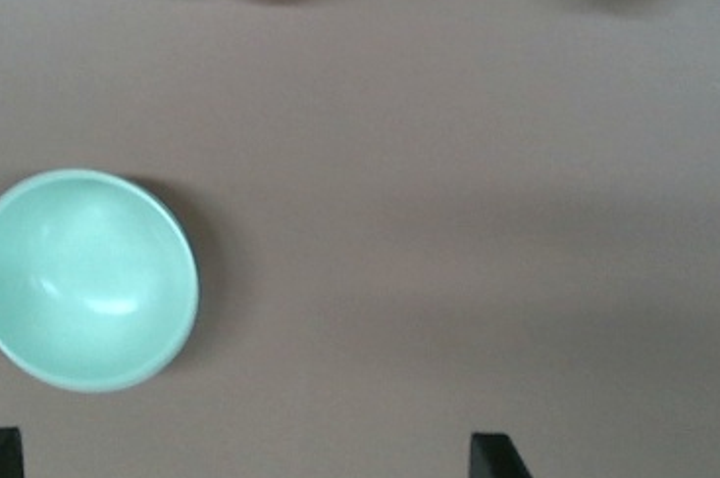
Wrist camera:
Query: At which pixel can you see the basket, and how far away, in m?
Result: No basket visible.
Query: Point to the pale green bowl.
Result: (83, 277)
